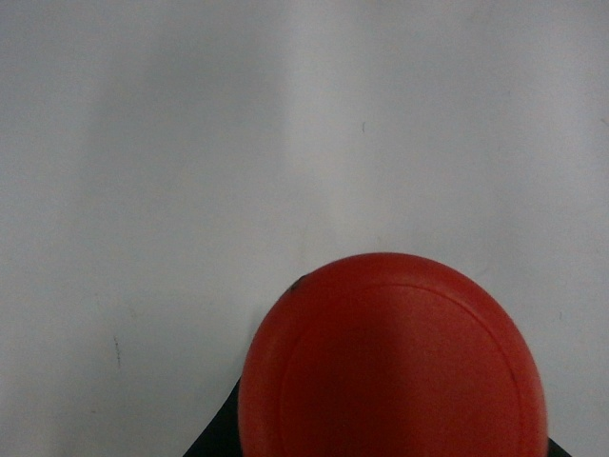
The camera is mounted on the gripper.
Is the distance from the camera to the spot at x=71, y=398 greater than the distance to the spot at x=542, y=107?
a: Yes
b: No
b: No
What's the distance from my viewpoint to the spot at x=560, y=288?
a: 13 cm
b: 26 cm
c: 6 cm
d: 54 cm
a: 13 cm
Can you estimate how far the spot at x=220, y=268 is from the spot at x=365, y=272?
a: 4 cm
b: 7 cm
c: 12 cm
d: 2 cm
b: 7 cm
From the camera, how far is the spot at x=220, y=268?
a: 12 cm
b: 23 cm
a: 12 cm
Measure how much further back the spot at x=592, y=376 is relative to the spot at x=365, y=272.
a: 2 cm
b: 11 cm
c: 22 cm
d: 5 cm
d: 5 cm
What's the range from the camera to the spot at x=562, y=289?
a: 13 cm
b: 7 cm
a: 13 cm
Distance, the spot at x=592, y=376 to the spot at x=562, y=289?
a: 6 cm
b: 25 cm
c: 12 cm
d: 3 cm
d: 3 cm
